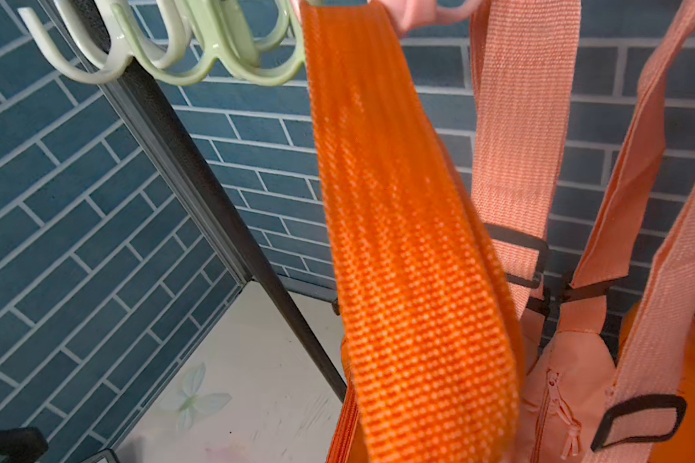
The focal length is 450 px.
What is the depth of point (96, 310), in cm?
64.4
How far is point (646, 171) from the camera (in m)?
0.230
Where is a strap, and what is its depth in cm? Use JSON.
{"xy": [527, 16], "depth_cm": 16.8}
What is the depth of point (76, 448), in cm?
65.6
